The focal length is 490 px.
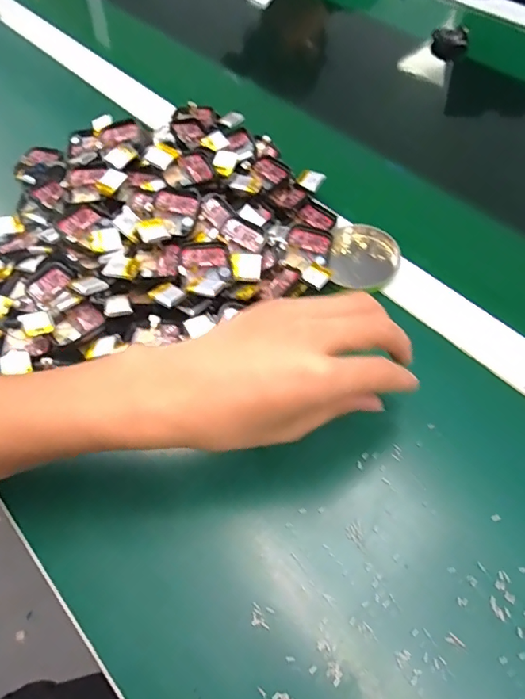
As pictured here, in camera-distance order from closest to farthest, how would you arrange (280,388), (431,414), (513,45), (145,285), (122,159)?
(280,388), (431,414), (145,285), (122,159), (513,45)

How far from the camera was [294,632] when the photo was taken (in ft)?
0.834

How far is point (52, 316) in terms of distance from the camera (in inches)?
14.33

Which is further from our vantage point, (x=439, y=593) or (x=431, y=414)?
(x=431, y=414)

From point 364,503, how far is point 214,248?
8.03 inches

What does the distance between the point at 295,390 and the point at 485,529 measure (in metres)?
0.152

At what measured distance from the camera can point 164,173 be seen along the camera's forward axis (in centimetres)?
40.1

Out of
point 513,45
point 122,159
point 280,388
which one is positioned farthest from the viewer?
point 513,45

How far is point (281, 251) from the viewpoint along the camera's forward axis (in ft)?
1.248

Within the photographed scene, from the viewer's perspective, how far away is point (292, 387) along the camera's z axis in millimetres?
225

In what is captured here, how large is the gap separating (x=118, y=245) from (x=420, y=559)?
293mm

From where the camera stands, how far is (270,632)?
10.05 inches

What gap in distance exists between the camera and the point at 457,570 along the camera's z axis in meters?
0.263

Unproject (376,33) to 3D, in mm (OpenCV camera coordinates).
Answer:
(284, -785, 1238)

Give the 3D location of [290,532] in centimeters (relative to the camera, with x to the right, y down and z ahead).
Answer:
(1.7, 10.9, 28.4)

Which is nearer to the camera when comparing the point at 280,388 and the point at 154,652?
the point at 280,388

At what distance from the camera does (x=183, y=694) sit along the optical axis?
0.243m

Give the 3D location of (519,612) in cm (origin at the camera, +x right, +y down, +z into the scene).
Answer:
(13.8, 14.1, 24.9)

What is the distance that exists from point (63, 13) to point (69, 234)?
170.3 centimetres

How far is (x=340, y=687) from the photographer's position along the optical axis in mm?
239

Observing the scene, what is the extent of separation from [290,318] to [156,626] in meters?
0.181

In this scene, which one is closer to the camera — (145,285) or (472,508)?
(472,508)

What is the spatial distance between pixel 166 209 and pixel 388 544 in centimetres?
28.1
